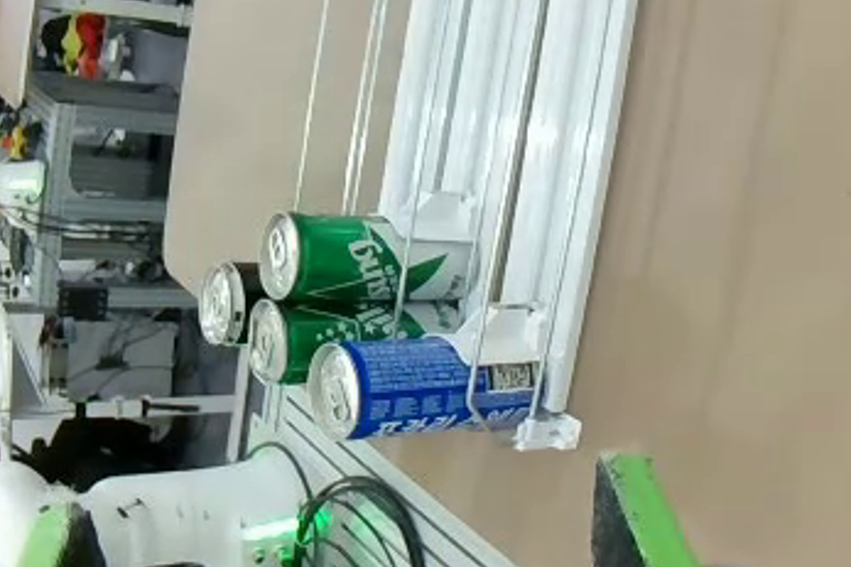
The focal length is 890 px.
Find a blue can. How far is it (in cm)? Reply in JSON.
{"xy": [373, 389], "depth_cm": 45.0}
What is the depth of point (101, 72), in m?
3.76
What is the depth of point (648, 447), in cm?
46.8
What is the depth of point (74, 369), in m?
3.39
